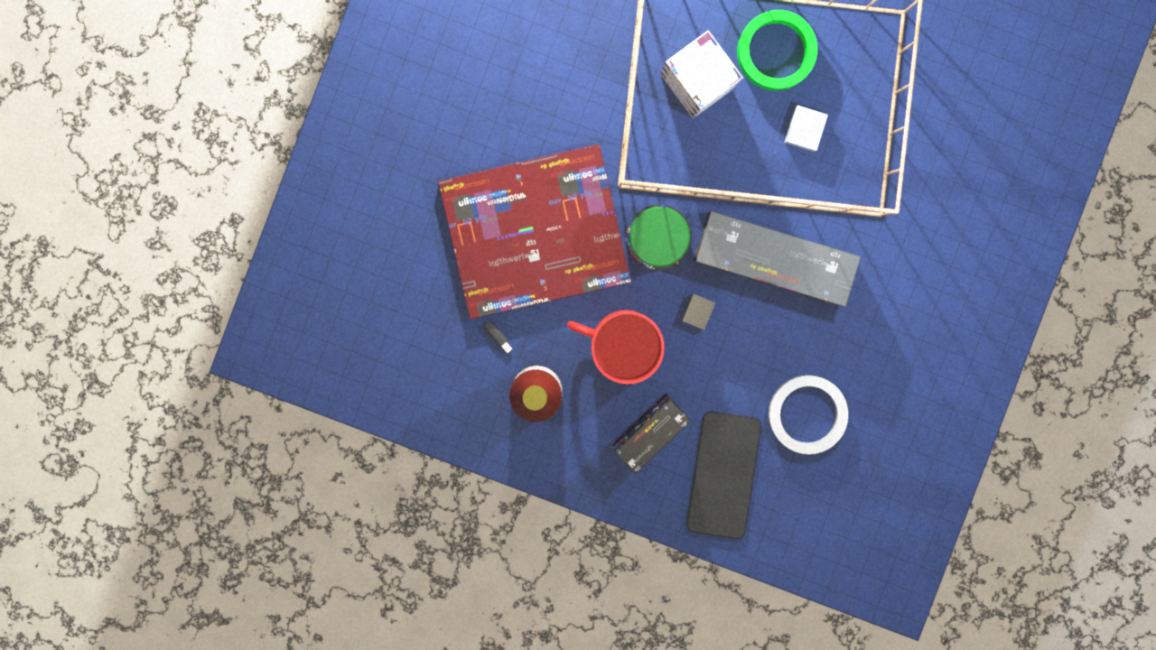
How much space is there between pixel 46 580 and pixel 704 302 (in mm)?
1254

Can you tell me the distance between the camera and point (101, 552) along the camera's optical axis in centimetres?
391.8

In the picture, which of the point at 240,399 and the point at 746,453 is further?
the point at 240,399

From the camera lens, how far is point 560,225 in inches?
129.15

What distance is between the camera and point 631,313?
3.197 m

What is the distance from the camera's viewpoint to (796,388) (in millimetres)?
3283

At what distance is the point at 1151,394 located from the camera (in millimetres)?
3914

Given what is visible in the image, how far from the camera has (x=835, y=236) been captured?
3.303m

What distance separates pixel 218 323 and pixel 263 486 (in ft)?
0.860

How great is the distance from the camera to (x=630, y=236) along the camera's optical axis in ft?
10.456

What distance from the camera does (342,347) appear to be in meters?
3.306

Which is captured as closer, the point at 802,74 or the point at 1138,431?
the point at 802,74

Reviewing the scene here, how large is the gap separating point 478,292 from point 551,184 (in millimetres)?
169

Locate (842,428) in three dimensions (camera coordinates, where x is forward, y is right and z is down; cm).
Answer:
(328.5, 34.4, 13.5)

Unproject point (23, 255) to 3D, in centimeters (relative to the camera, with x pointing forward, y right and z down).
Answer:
(390.8, -85.9, -10.9)

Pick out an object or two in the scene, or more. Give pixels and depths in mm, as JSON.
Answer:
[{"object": "phone", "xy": [723, 475], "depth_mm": 3302}, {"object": "plug", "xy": [497, 336], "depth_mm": 3295}]

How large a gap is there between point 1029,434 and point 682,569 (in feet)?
1.896

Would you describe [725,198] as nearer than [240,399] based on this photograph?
Yes
